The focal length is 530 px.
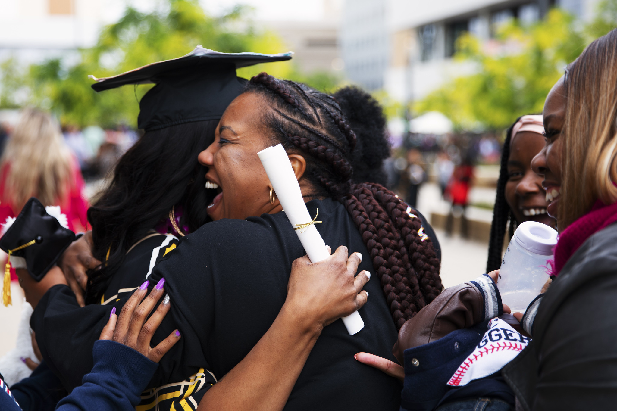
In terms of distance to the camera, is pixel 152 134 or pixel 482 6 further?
pixel 482 6

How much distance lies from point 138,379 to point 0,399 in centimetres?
37

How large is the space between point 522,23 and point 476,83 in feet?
9.31

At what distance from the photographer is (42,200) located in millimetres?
5023

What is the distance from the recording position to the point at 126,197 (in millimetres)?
2311

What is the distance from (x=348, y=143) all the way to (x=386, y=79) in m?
58.7

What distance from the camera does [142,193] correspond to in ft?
7.55

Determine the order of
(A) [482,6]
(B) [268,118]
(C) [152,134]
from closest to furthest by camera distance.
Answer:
(B) [268,118], (C) [152,134], (A) [482,6]

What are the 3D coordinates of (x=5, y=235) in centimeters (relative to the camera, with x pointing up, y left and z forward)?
(-13, 129, 225)

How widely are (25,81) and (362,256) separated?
163 feet

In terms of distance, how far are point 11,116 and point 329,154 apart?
106 ft

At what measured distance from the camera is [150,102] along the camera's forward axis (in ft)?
7.93

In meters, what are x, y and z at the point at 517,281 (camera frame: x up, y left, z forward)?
(-0.23, -0.64, 1.62)

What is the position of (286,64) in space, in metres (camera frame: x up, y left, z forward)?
(4.57, 0.73, 17.06)

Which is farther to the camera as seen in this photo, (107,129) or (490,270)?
(107,129)

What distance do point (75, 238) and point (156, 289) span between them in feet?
3.54

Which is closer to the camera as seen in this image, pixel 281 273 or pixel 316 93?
pixel 281 273

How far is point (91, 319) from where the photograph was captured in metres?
1.81

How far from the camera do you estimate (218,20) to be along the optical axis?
47.3ft

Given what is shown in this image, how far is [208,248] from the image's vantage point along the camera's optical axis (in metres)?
1.59

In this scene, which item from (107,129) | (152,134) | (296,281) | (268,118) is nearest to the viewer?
(296,281)

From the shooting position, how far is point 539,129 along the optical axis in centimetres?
264

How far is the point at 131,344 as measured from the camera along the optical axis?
164cm
